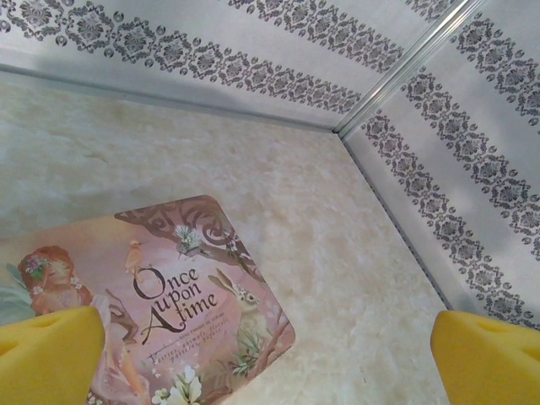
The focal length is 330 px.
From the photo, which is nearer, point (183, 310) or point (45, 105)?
point (183, 310)

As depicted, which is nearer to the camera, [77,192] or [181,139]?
[77,192]

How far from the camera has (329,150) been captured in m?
0.78

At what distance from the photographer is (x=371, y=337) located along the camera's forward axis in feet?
1.64

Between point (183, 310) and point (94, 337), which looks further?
point (183, 310)

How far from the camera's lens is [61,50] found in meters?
0.44

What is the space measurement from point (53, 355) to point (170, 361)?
0.632 ft

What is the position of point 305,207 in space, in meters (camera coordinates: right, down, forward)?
(0.075, 0.005, 0.599)

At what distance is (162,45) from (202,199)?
0.29 metres

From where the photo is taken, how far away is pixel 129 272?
0.875ft

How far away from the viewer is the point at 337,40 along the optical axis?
64.1 centimetres

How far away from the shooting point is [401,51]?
0.74 m

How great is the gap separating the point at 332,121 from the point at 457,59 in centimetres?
30.1

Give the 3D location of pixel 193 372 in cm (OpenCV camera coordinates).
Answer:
(-5.4, 12.7, 25.1)

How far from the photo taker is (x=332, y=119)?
0.86 m

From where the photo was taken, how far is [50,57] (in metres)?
0.44

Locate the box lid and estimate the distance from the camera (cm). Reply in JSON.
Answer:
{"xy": [169, 303], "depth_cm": 27.2}

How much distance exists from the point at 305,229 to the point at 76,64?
42.6 cm
